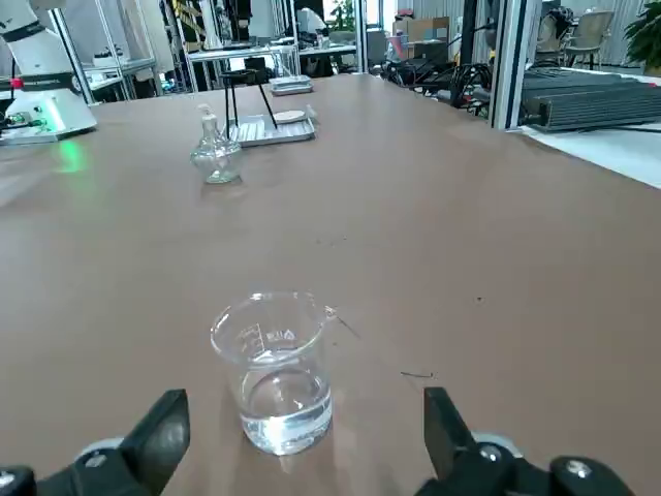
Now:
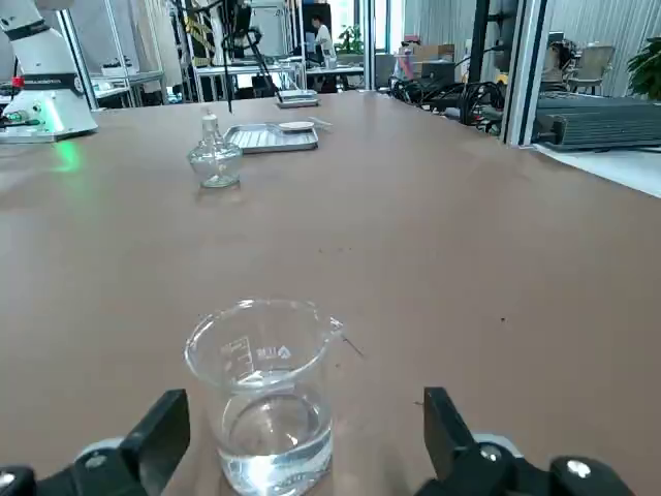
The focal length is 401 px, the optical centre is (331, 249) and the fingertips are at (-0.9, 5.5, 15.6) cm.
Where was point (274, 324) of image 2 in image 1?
[280, 313]
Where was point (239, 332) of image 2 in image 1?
[251, 320]
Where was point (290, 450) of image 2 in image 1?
[297, 412]
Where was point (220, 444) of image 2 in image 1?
[241, 410]
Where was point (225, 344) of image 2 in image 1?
[241, 330]
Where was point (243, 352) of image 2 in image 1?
[255, 336]
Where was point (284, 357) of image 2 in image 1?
[289, 338]
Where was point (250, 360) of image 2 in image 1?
[261, 342]
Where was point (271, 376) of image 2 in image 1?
[279, 355]
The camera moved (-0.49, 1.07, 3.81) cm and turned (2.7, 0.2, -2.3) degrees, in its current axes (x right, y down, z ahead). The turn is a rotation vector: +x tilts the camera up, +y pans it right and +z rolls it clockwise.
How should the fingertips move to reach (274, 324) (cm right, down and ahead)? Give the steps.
In image 1: (280, 313)
Lens distortion: small
With the camera's turn undone = (280, 313) rotated by (-2.7, -0.2, 2.3) degrees = (275, 330)
Parallax in y = 330 − 324 = 6 px, too small to triangulate
Depth ≈ 19.6 cm
Right of the camera = (x − centre x) × depth / focal length = (274 − 331) × 19.6 / 401 = -2.8 cm
Down from the camera = (y − centre y) × depth / focal length = (324 − 249) × 19.6 / 401 = 3.7 cm
From the fingertips = (right, down, depth) − fingertips = (-2.8, 3.7, 19.6) − (-0.9, 5.5, 15.6) = (-1.9, -1.8, 4.0) cm
Between the fingers? no
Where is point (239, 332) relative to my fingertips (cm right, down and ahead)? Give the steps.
In image 1: (251, 320)
Lens distortion: small
With the camera's turn undone = (251, 320) rotated by (-2.7, -0.2, 2.3) degrees = (246, 336)
Parallax in x = 246 − 239 = 7 px, too small to triangulate
Depth ≈ 18.8 cm
Right of the camera = (x − centre x) × depth / focal length = (239 − 331) × 18.8 / 401 = -4.3 cm
Down from the camera = (y − centre y) × depth / focal length = (332 − 249) × 18.8 / 401 = 3.9 cm
From the fingertips = (right, down, depth) − fingertips = (-4.3, 3.9, 18.8) − (-0.9, 5.5, 15.6) = (-3.4, -1.6, 3.2) cm
Between the fingers? no
